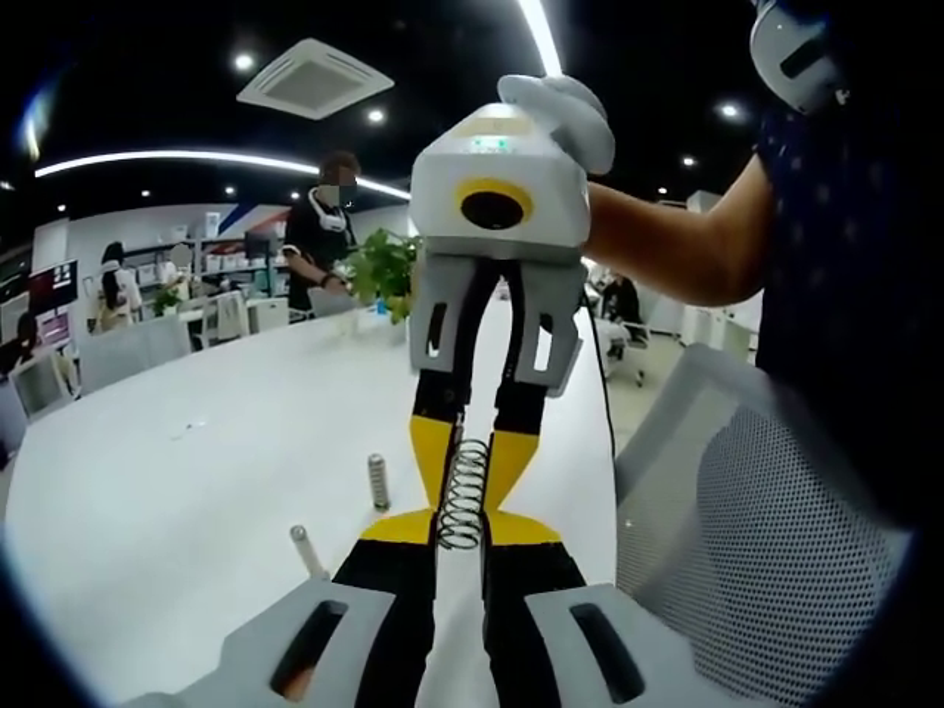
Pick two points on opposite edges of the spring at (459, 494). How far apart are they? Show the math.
Real size ≈ 1.8 cm
Endpoints: (446, 493), (483, 496)
Size in pixels = √((483 − 446)² + (496 − 493)²) = 37 px
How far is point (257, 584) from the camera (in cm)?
14.9
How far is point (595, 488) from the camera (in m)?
0.29
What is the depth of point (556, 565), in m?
0.07
